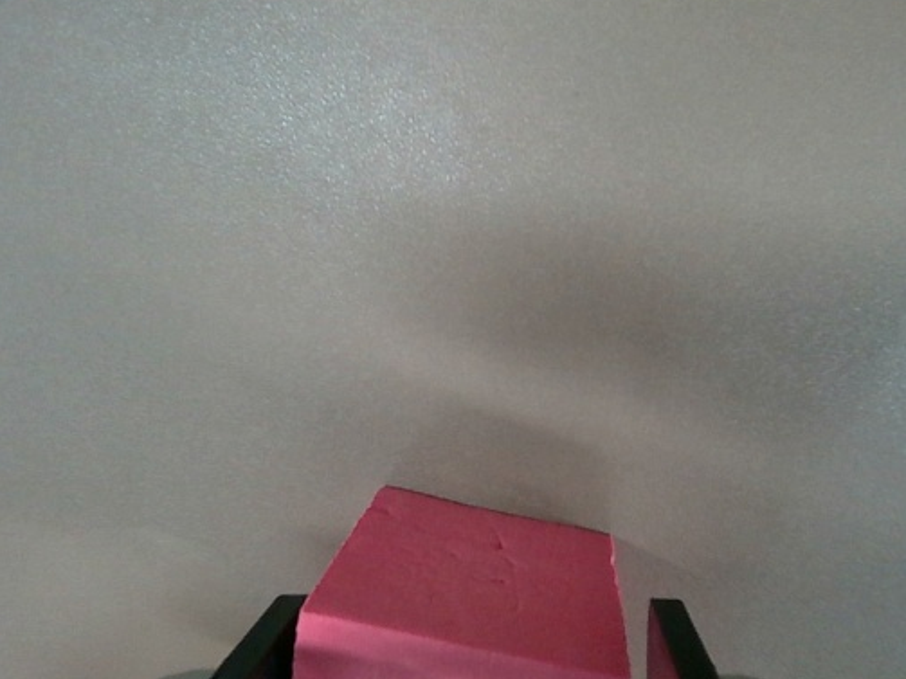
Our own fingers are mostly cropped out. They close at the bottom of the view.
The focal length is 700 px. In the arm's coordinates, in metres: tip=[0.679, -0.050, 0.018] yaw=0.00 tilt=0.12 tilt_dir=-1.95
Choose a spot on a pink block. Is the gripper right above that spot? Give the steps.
Pink block: pixel (463, 663)
Going straight down, the gripper lands at: (478, 648)
Gap right in the picture ≈ 0.002 m
Gap up in the picture ≈ 0.019 m (as if seen from straight overhead; perspective puts the point's pixel below the landing spot)
Picture right, in the arm's axes = (cos(yaw), sin(yaw)) = (cos(0.00), sin(0.00)) = (1.000, 0.000)
Picture up, in the arm's axes = (-sin(yaw), cos(yaw)) = (0.000, 1.000)
Move = gap right × picture right + gap up × picture up = 0.002 × (1.000, 0.000) + 0.019 × (0.000, 1.000) = (0.002, 0.019) m
New position = tip + move = (0.679, -0.050) + (0.002, 0.019) = (0.681, -0.031) m
Distance to move = √(0.002² + 0.019²) = 0.019 m
Lined up (within 0.02 m)? 0.019 < 0.02, so yes
